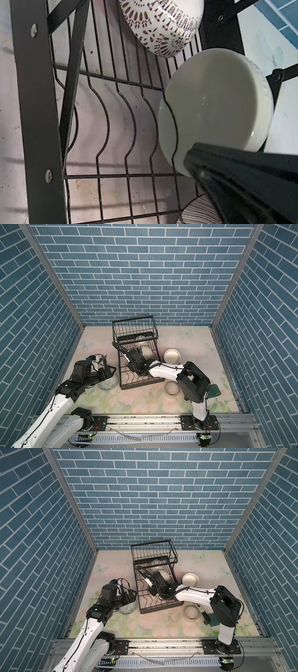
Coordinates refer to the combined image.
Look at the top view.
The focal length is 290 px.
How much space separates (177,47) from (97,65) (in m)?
0.10

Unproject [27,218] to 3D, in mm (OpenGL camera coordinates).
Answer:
(-96, -78, -212)

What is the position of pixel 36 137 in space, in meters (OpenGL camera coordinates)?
(-0.075, -0.015, -0.186)

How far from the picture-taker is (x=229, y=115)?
30.2cm

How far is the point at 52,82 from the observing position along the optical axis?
0.605ft

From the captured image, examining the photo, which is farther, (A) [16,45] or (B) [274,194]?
(A) [16,45]

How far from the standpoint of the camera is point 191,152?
0.21 meters

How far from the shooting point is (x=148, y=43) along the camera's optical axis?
34.8 centimetres

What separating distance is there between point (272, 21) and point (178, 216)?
604mm

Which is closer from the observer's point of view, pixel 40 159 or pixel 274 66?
pixel 40 159

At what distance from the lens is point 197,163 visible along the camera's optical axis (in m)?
0.20

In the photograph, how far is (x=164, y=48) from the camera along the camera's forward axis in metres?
0.36

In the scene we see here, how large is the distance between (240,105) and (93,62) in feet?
0.48

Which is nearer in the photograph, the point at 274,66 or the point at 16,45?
the point at 16,45

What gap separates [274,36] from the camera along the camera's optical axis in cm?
75.1

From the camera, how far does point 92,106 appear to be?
30.1 cm
